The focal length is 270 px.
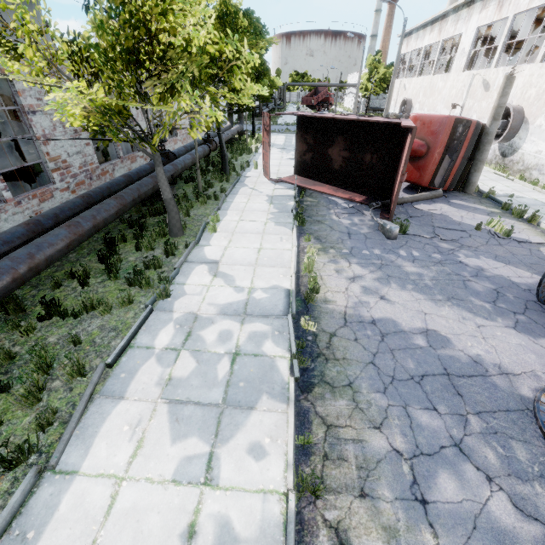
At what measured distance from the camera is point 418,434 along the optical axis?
3822mm

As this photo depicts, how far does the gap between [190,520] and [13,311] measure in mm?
5480

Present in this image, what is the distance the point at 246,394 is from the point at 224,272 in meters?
3.58

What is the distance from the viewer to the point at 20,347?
5023 millimetres

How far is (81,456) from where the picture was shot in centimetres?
355

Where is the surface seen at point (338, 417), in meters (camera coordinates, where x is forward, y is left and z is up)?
(4.01, -0.97, -2.14)

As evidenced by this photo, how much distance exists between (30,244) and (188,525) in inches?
231

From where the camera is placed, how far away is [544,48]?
14.3m

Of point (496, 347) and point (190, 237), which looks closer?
point (496, 347)

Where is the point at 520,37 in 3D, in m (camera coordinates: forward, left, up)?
(33.56, -30.57, 29.00)

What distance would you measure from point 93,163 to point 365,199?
11.6 metres

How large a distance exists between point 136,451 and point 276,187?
39.2ft

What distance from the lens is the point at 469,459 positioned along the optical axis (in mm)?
3572

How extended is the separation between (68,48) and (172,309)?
248 inches

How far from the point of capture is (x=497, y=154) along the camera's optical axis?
17.2 metres

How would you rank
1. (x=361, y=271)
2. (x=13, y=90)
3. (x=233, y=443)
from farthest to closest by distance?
(x=13, y=90), (x=361, y=271), (x=233, y=443)

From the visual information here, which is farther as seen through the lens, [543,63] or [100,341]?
[543,63]

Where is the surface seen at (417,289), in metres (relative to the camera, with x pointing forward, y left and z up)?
(6.66, -3.55, -0.41)

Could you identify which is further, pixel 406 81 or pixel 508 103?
pixel 406 81

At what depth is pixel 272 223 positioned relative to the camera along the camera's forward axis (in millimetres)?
9836

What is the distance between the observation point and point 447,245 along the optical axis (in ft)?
28.1

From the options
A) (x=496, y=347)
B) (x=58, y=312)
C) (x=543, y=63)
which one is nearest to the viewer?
(x=496, y=347)

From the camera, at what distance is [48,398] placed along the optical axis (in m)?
4.19
